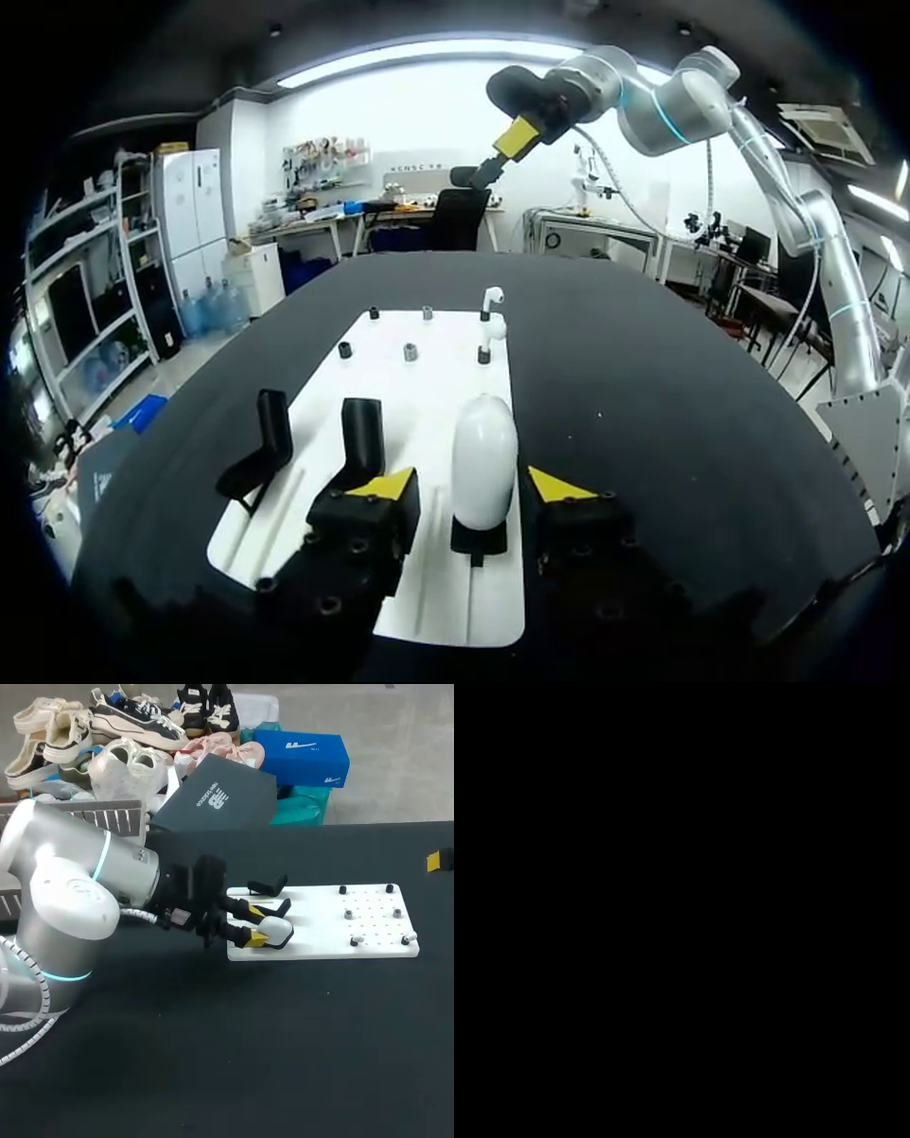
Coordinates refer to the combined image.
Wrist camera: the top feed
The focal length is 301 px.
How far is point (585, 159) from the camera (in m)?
2.103
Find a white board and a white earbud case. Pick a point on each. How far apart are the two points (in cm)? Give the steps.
White board: at (420, 375), depth ≈ 22.6 cm
White earbud case: at (483, 458), depth ≈ 9.3 cm
Gap in the image plane ≈ 4.9 cm
Depth gap = 22.6 - 9.3 = 13.3 cm
Total distance = √(gap in the image plane² + depth gap²) = √(4.9² + 13.3²) = 14.2 cm
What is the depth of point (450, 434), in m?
0.176
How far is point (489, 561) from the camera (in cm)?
11.0
